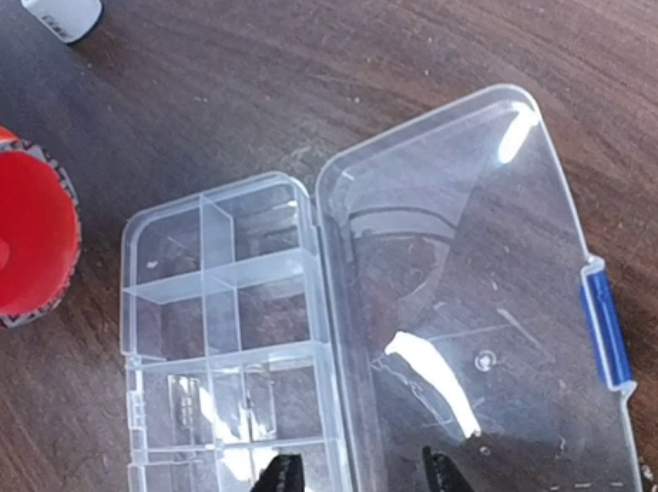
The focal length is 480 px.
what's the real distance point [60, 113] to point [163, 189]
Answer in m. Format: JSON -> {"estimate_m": 0.100}
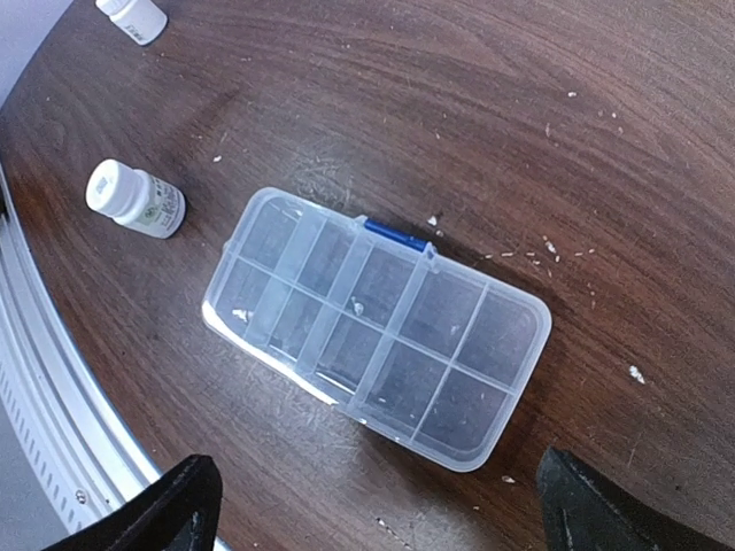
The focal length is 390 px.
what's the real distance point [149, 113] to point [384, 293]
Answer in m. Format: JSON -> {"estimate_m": 0.207}
